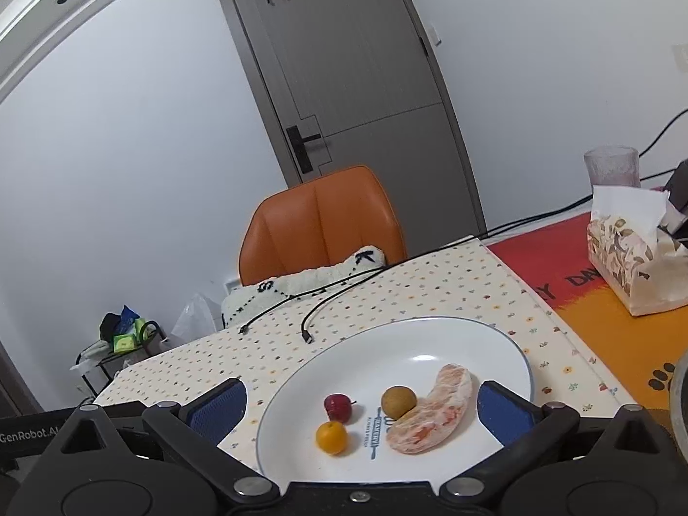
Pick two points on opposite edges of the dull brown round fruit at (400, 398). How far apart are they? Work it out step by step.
Real size ≈ 2.8 cm
Edge pixels: (383, 411), (412, 390)
Size in the image = √((412 - 383)² + (411 - 390)²) = 36 px
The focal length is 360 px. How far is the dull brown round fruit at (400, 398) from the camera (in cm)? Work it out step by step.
Depth = focal length × real size / size in the image = 360 × 2.8 / 36 = 28.0 cm
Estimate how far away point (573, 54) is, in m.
0.642
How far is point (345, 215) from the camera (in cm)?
91.6
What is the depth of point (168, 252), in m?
1.748
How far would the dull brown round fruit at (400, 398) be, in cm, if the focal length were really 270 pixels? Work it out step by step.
Depth = focal length × real size / size in the image = 270 × 2.8 / 36 = 21.0 cm
